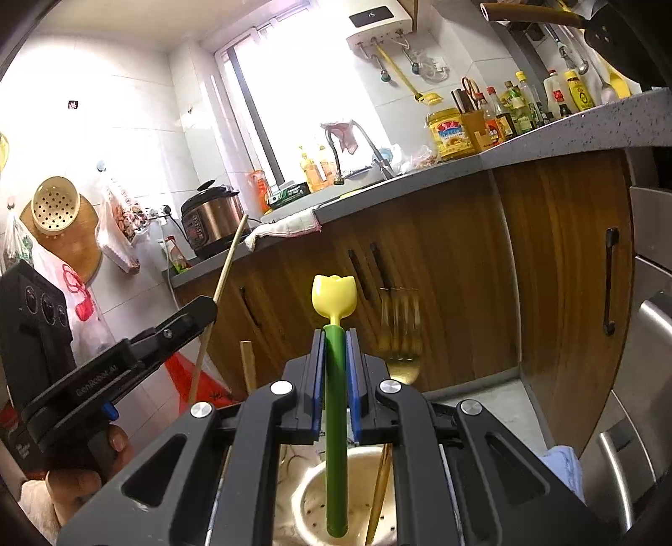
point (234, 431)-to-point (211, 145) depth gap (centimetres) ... 109
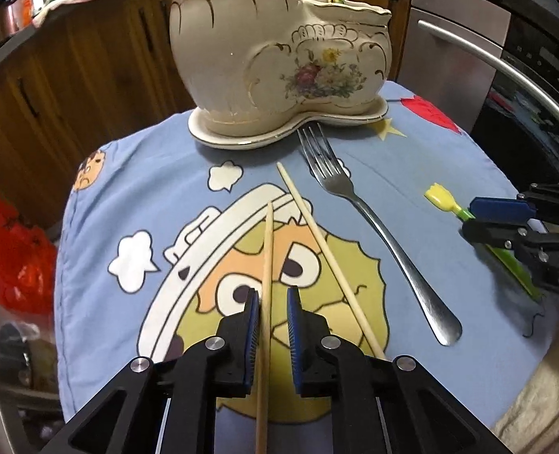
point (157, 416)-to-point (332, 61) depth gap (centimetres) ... 9
